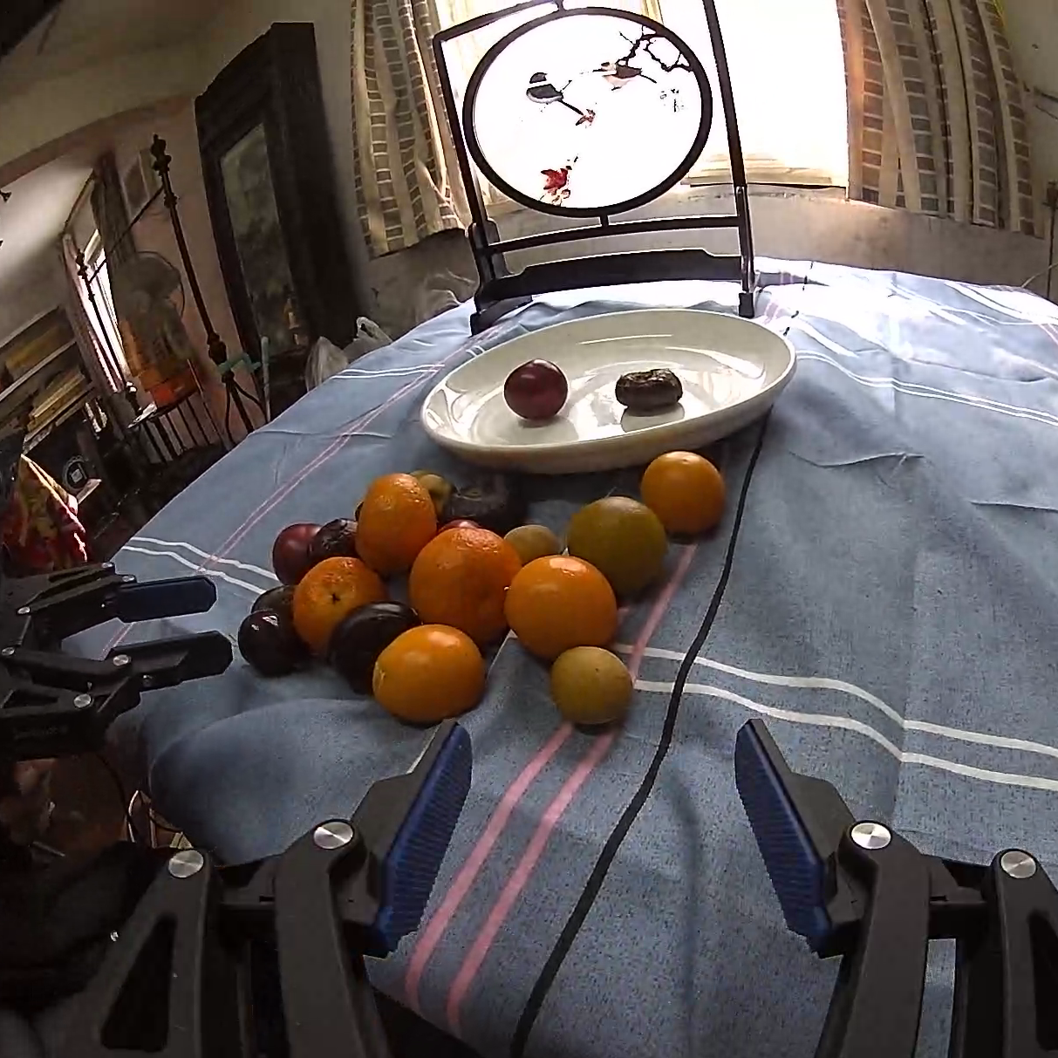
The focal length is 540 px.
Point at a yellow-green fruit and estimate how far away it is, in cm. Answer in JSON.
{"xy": [591, 685], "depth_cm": 16.5}
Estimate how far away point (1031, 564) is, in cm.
17.9
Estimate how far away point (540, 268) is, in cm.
61.4
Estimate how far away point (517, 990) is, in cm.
10.5
